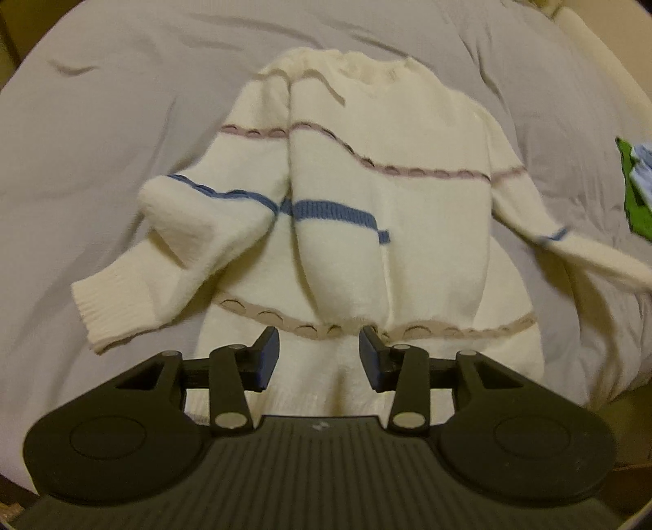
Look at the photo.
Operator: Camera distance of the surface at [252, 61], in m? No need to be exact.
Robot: 0.42
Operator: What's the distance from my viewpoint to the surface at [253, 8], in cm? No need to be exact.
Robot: 47
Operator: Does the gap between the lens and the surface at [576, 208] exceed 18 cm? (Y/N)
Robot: Y
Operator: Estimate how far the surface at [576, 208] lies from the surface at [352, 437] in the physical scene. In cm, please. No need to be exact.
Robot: 66
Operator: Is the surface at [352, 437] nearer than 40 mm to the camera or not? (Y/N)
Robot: N
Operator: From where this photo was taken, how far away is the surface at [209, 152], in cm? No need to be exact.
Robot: 35
